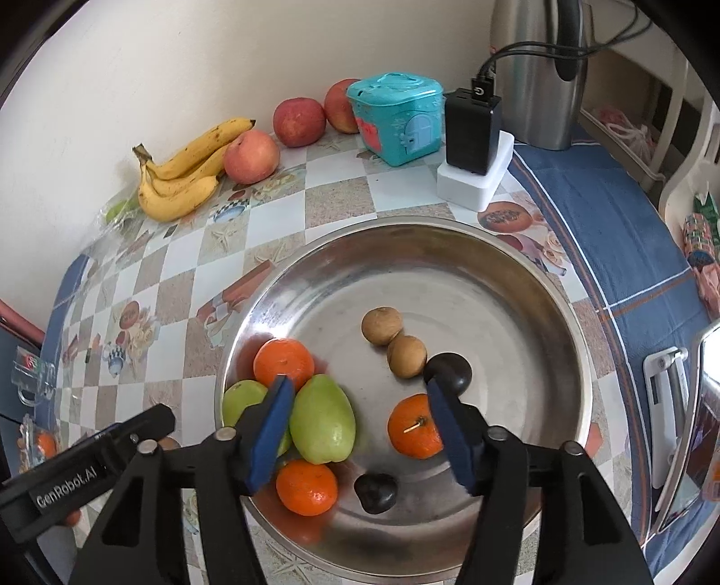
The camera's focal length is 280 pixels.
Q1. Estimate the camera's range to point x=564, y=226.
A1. roughly 0.192 m

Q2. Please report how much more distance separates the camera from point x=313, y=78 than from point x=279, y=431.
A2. roughly 0.210 m

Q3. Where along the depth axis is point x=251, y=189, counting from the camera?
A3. roughly 0.303 m

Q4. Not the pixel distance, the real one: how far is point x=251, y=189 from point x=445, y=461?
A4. roughly 0.344 m

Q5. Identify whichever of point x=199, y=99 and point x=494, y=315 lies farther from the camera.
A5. point x=199, y=99

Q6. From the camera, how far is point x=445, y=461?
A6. roughly 0.145 m

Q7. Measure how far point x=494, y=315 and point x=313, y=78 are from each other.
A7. roughly 0.406 m

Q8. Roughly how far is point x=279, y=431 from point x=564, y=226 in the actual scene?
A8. roughly 0.268 m

